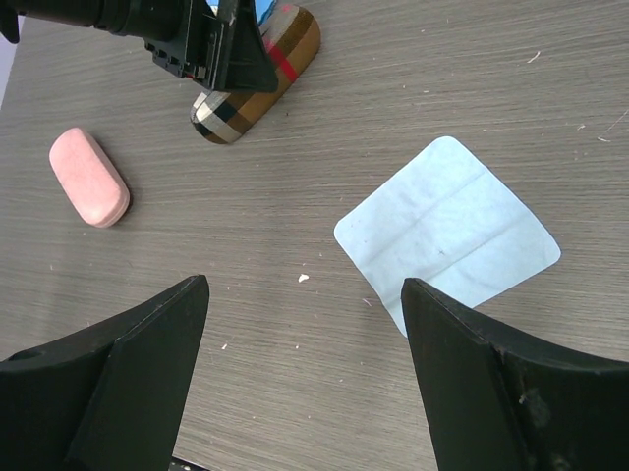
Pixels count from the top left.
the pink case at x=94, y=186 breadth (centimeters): 6.4
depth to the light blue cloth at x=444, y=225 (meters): 0.321
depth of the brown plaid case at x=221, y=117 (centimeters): 37.8
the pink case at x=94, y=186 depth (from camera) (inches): 17.8
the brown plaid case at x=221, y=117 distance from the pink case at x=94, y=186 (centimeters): 19.1
